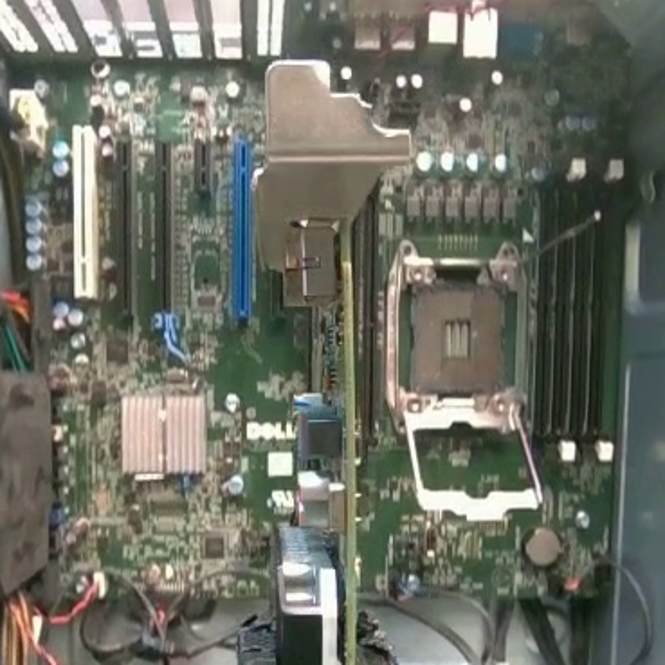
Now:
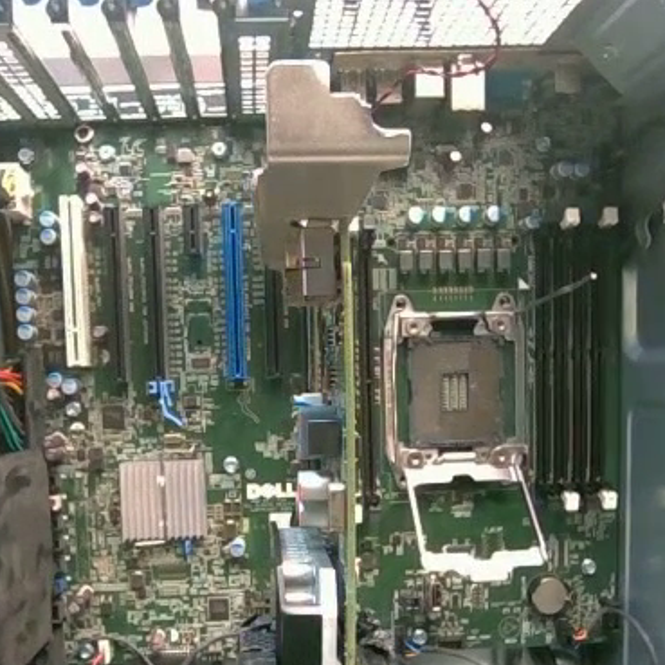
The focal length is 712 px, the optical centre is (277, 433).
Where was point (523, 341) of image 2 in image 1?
[525, 292]
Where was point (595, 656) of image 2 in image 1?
[586, 611]
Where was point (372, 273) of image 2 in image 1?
[379, 222]
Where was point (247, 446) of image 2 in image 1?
[249, 385]
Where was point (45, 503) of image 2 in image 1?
[47, 430]
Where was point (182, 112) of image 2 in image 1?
[198, 52]
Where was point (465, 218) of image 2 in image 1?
[473, 168]
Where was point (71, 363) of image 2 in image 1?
[78, 293]
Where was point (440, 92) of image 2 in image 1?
[453, 38]
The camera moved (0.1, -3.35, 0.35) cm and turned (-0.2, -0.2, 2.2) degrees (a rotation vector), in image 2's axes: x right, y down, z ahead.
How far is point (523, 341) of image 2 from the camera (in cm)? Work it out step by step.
Match in image 1: (525, 292)
Lens distortion: small
Without the rotation = (525, 292) rotated by (0.2, 0.2, -2.2) degrees = (522, 280)
Shift in y = 280 - 341 = -61 px
Pixels from centre = 280 - 433 = -153 px
Depth = (focal length * move down - pixels from centre * move ahead) / shift = (712 * (-3.35) - (-153) * 0.35) / (-61) = (-2385.2 - (-53.55)) / (-61) = -2331.65 / (-61) = 38.2 cm
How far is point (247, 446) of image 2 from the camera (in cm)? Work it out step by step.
Match in image 1: (249, 385)
Lens distortion: small
Without the rotation = (249, 385) rotated by (0.2, 0.2, -2.2) degrees = (250, 384)
Shift in y = 384 - 446 = -62 px
Pixels from centre = 384 - 433 = -49 px
Depth = (focal length * move down - pixels from centre * move ahead) / shift = (712 * (-3.35) - (-49) * 0.35) / (-62) = (-2385.2 - (-17.15)) / (-62) = -2368.05 / (-62) = 38.2 cm
